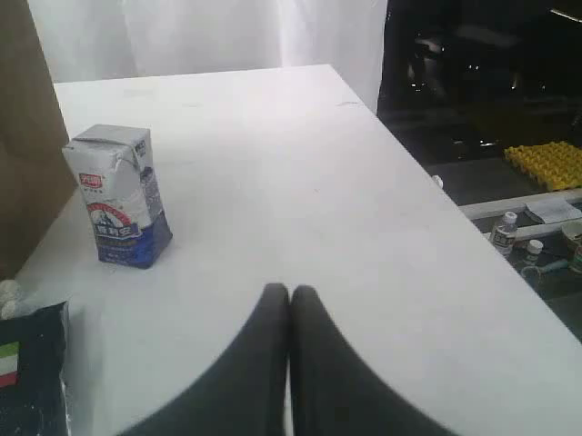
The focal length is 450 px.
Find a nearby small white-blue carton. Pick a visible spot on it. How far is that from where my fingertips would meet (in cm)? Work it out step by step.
Where the fingertips would meet: at (288, 317), depth ~ 12.0 cm
Nearby small white-blue carton: at (119, 194), depth ~ 31.5 cm
Ahead = object depth - fingertip depth = 31.5 - 12.0 = 19.5 cm
Right of the fingertips ~ -11.9 cm
Down from the fingertips ~ -3.4 cm
Distance = sqrt(ahead**2 + right**2 + down**2) = sqrt(19.5**2 + (-11.9)**2 + (-3.4)**2) = 23.1 cm
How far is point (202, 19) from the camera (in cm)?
73.8
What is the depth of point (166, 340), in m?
0.296
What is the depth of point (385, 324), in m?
0.302
